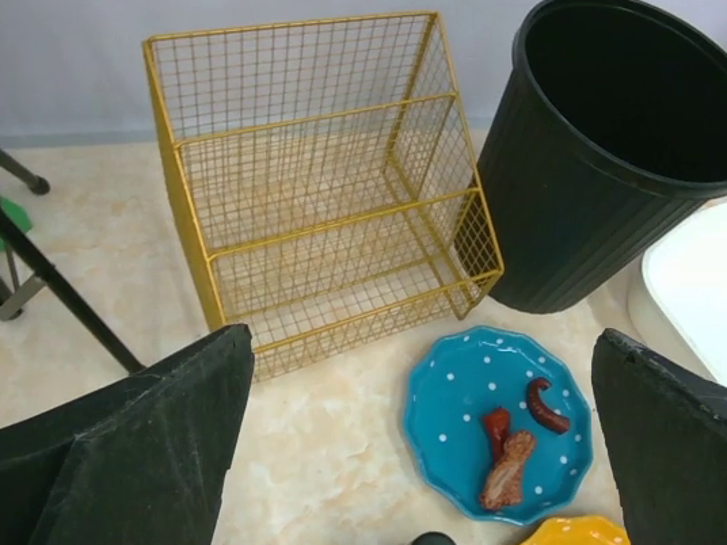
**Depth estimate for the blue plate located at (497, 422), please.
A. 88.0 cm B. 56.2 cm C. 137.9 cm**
B. 56.2 cm

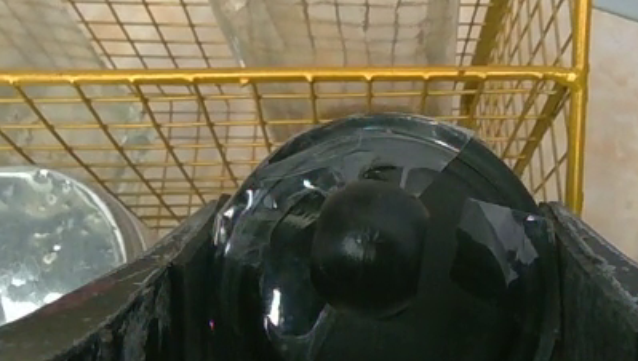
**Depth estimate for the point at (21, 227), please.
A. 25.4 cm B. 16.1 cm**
B. 16.1 cm

